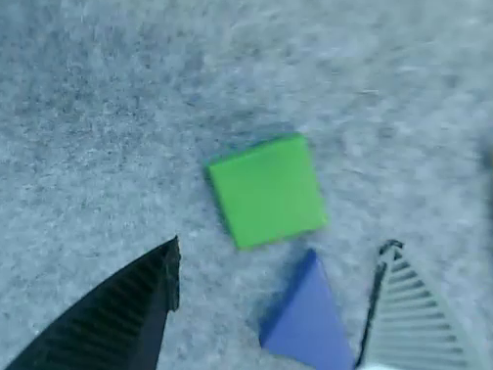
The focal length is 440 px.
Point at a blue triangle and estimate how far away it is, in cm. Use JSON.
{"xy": [306, 319], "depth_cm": 17.3}
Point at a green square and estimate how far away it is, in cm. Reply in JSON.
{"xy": [266, 191], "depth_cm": 15.5}
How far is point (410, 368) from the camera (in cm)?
7.5
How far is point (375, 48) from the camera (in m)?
0.147
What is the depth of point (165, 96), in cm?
15.4
